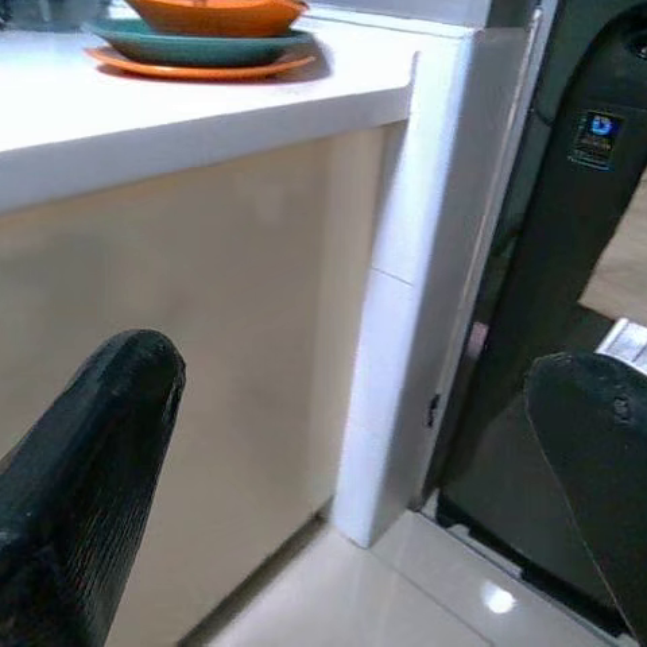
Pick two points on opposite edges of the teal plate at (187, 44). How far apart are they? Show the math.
True size ≈ 15.8 cm
Edge pixels: (103, 38), (285, 52)
Size in the image = √((285 - 103)² + (52 - 38)²) = 183 px
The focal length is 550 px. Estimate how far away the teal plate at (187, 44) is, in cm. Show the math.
Depth = focal length · true size / size in the image = 550 · 15.8 / 183 = 47.5 cm
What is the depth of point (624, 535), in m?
0.08
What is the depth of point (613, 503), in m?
0.08
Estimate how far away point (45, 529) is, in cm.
5.8
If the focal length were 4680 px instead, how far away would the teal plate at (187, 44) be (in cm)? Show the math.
Depth = focal length · true size / size in the image = 4680 · 15.8 / 183 = 404.1 cm
